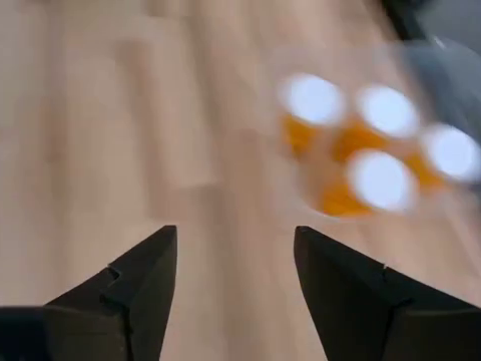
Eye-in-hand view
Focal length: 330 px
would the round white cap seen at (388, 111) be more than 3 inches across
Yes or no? no
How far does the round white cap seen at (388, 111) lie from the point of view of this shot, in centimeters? The estimated depth of the round white cap seen at (388, 111) from the camera is 25.9 centimeters.
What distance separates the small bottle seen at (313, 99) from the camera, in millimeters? The small bottle seen at (313, 99) has a depth from the camera of 253 millimeters.
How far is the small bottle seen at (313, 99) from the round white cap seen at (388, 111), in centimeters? Going straight from the small bottle seen at (313, 99) to the round white cap seen at (388, 111) covers 6.3 centimeters.
